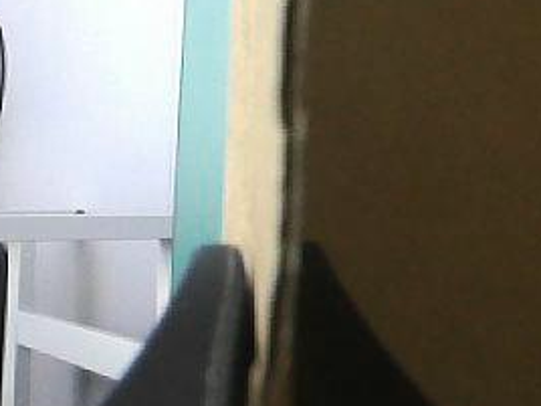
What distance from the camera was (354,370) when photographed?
9.0 centimetres

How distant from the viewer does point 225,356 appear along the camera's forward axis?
9.3cm

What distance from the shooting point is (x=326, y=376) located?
8.9 cm

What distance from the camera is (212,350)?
0.093 m

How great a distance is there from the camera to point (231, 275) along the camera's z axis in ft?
0.356
